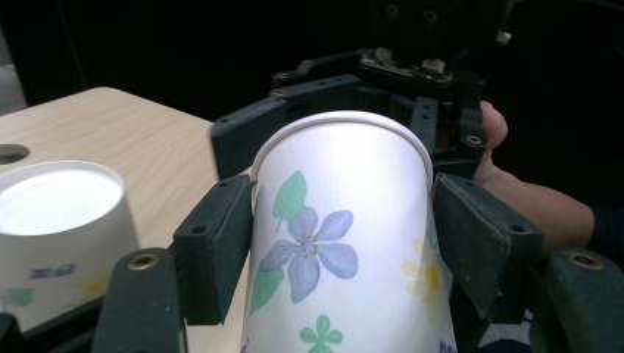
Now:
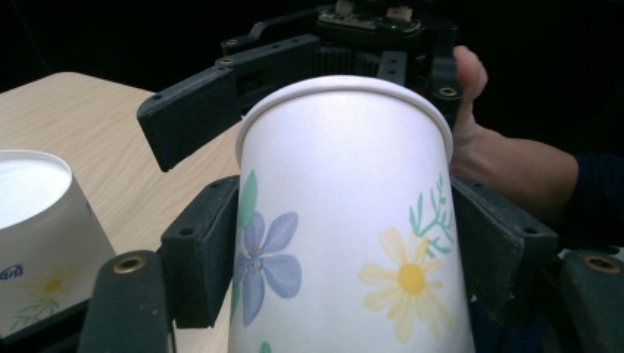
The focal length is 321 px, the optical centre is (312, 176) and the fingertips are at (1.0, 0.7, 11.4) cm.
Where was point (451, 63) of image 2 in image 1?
[477, 115]
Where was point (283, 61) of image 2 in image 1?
[327, 96]
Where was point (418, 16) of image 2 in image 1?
[450, 69]
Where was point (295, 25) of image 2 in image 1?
[337, 65]
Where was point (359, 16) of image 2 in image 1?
[397, 64]
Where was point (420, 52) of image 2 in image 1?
[448, 99]
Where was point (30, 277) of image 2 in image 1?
[78, 276]
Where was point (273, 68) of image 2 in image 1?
[317, 102]
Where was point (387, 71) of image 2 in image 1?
[421, 115]
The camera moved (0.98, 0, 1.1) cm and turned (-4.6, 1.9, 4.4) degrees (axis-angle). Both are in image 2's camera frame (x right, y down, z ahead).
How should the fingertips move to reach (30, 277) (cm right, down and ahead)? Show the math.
Same point in image 1: (78, 276)
Lens distortion: small
Without the rotation = (78, 276) rotated by (4.6, -1.9, -4.4) degrees = (75, 268)
Parallax in x = 75 - 30 = 45 px
Pixels from centre = 75 - 312 = -237 px
Depth = (focal length * move right - pixels from centre * move ahead) / parallax = (321 * 0.98 - (-237) * 1.1) / 45 = (314.58 - (-260.7)) / 45 = 575.28 / 45 = 12.8 cm
Right of the camera ≈ -11.4 cm
Down from the camera ≈ 4.1 cm
From the fingertips = (right, down, depth) - fingertips = (-11.4, 4.1, 12.8) - (1.0, 0.7, 11.4) = (-12.4, 3.4, 1.4) cm
Would closing now pinch that exact spot? no
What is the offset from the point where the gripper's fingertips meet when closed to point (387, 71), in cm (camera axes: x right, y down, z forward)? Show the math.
Same point in image 1: (421, 115)
Lens distortion: small
Without the rotation = (421, 115) rotated by (4.6, -1.9, -4.4) degrees = (405, 81)
Parallax in x = 405 - 387 = 18 px
Pixels from centre = 405 - 312 = 93 px
Depth = (focal length * move right - pixels from centre * move ahead) / parallax = (321 * 0.98 - 93 * 1.1) / 18 = (314.58 - 102.3) / 18 = 212.28 / 18 = 11.8 cm
Right of the camera = (x - centre x) * depth / focal length = (387 - 312) * 11.8 / 321 = 2.8 cm
Down from the camera = (y - centre y) * depth / focal length = (71 - 176) * 11.8 / 321 = -3.9 cm
From the fingertips = (right, down, depth) - fingertips = (2.8, -3.9, 11.8) - (1.0, 0.7, 11.4) = (1.8, -4.6, 0.4) cm
Would closing now pinch that exact spot? no
